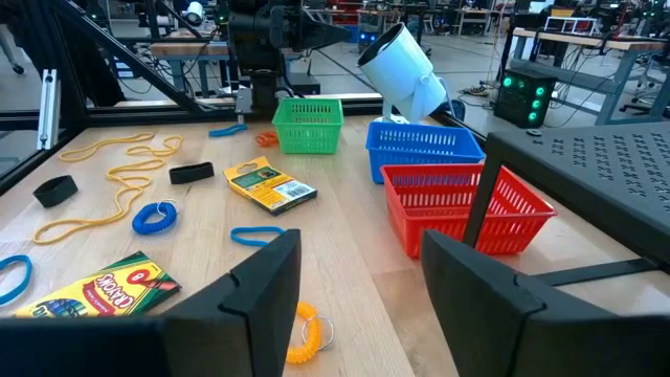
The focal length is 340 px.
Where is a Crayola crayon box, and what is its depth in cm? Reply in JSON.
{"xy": [131, 286], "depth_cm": 29.0}
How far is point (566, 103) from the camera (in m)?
3.271
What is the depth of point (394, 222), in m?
0.386
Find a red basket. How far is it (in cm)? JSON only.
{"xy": [431, 190], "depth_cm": 41.5}
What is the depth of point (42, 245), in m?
0.349
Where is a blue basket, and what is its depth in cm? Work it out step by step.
Location: (401, 152)
Opposite edges: (370, 154), (472, 136)
Apparent size = √((472 - 370)² + (154 - 136)²) = 104 px
Real size ≈ 15.5 cm
Distance from the camera = focal length × real size / apparent size = 340 × 15.5 / 104 = 50.7 cm
